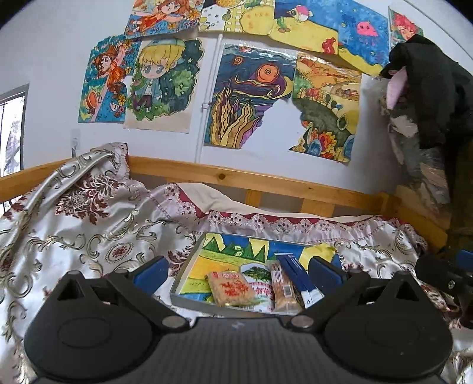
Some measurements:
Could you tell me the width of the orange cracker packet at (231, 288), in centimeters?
About 7.8 centimeters, judging by the image.
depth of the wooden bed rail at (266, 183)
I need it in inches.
27.1 inches, roughly.
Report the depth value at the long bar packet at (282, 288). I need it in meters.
Close to 0.395 meters.
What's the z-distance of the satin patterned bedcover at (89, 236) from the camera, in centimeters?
Around 40.4 centimeters.
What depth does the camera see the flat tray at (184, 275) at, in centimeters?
Estimated at 44.4 centimeters.
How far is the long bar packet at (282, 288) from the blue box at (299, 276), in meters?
Around 0.041 meters.
